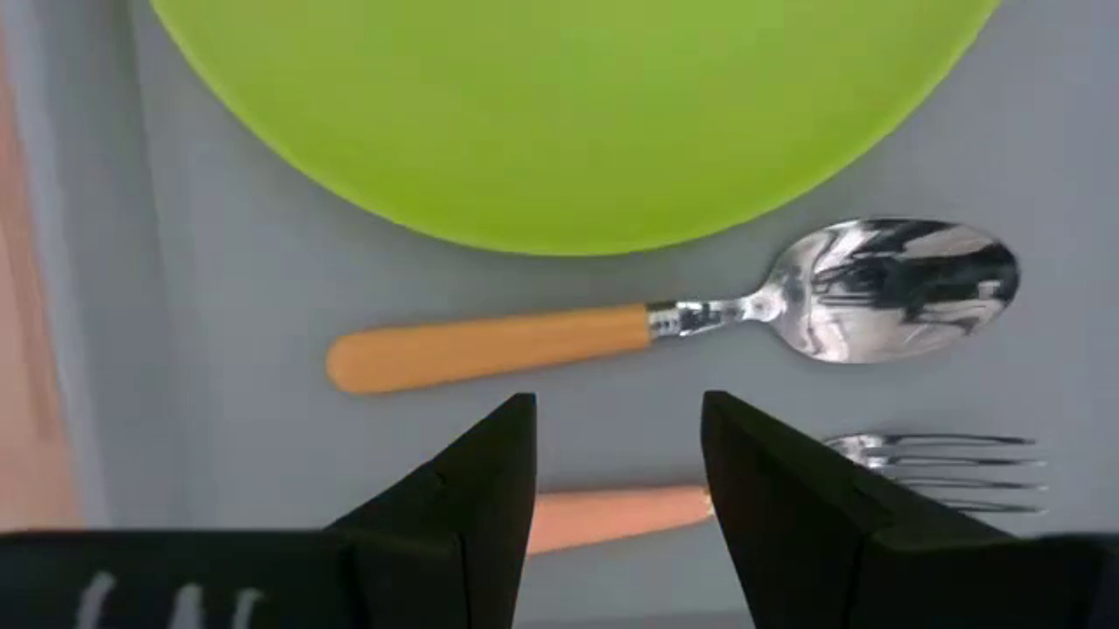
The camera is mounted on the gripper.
Can u tell how long the orange handle at x=390, y=359 is
=> 95 mm
How wide should I open the fingers to get around the orange handle at x=390, y=359?
=> 16 mm
Straight-line distance, the spoon at x=883, y=287 to the orange handle at x=390, y=359?
=> 146 mm
